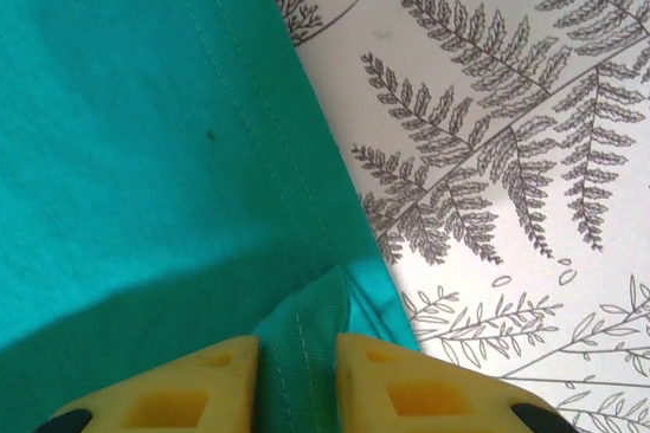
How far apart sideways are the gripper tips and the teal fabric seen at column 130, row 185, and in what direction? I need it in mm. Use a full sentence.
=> In the left-right direction, the teal fabric seen at column 130, row 185 is displaced from the claw by 41 mm left.
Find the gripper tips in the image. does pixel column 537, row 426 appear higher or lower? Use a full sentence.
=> In the image, pixel column 537, row 426 appears lower than the gripper tips.
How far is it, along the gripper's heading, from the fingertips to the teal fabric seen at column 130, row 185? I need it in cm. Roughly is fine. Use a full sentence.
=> To be level with the teal fabric seen at column 130, row 185, the gripper must still advance 3 cm.
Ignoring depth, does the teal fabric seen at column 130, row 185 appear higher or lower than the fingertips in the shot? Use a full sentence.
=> The teal fabric seen at column 130, row 185 is higher in the shot.
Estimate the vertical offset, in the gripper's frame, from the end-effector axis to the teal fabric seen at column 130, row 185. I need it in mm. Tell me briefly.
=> The gripper should go 22 mm up.
